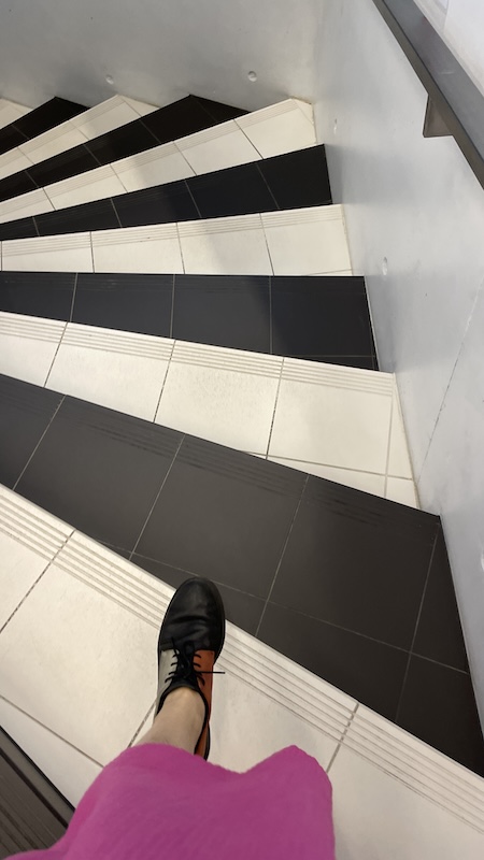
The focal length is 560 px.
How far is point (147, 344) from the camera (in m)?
1.15
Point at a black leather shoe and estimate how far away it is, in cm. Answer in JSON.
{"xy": [191, 646], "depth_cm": 77.1}
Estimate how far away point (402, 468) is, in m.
0.96
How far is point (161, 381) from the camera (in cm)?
110.3
